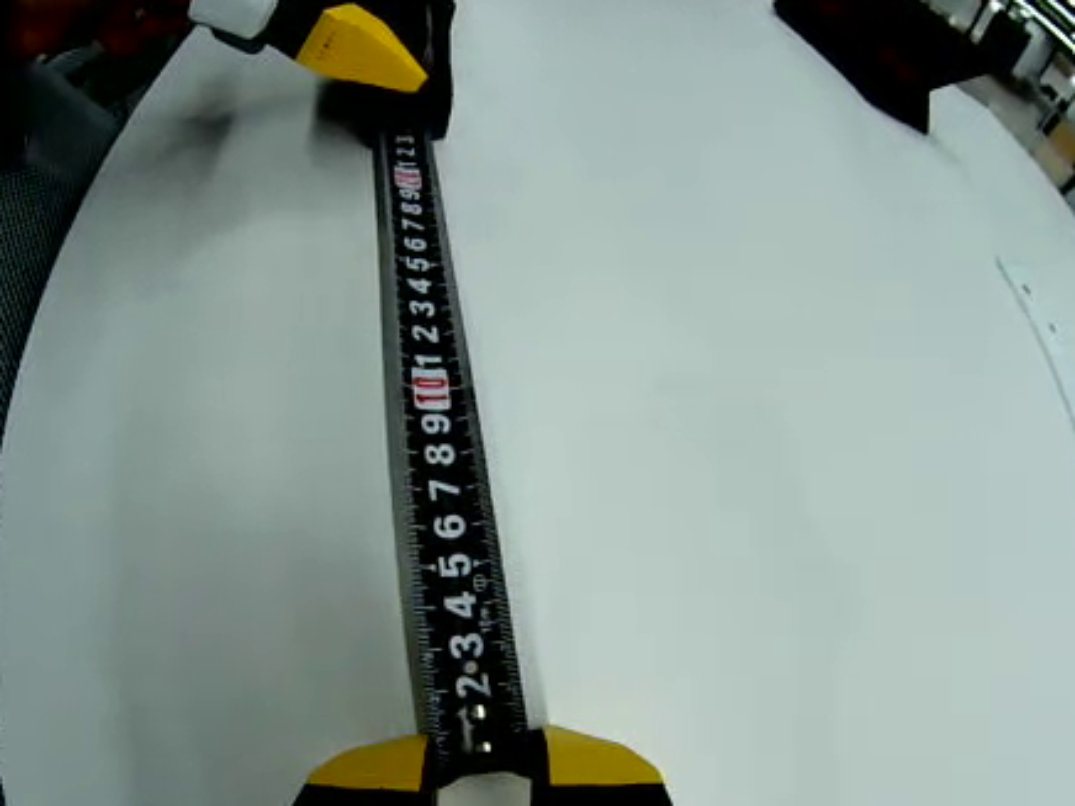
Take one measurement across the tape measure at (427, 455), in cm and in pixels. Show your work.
Real size ≈ 2.2 cm
Edge pixels: (393, 461), (481, 447)
Size in the image = √((481 - 393)² + (461 - 447)²) = 89 px
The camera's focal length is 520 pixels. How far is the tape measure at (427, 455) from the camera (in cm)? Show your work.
Depth = focal length × real size / size in the image = 520 × 2.2 / 89 = 12.9 cm
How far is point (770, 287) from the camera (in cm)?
17.6
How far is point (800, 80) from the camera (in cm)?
24.7
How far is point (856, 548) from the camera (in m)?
0.144
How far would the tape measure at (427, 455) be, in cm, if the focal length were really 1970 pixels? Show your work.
Depth = focal length × real size / size in the image = 1970 × 2.2 / 89 = 48.7 cm
